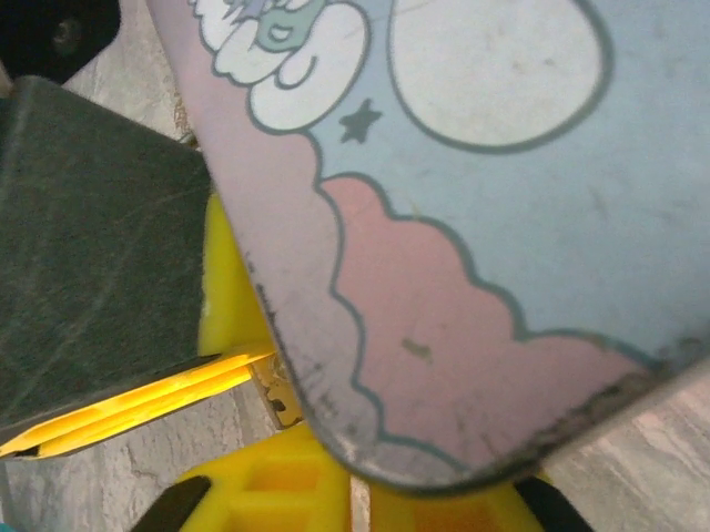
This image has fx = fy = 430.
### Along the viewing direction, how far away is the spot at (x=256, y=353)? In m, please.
Approximately 0.073 m.

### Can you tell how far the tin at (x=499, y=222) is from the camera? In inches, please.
1.7 in, roughly.

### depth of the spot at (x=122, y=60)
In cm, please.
The spot at (x=122, y=60) sits about 31.5 cm away.

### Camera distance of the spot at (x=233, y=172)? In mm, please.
About 61 mm.

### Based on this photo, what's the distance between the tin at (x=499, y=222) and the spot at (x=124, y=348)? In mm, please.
About 48 mm apart.

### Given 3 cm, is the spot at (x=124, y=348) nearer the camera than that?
no

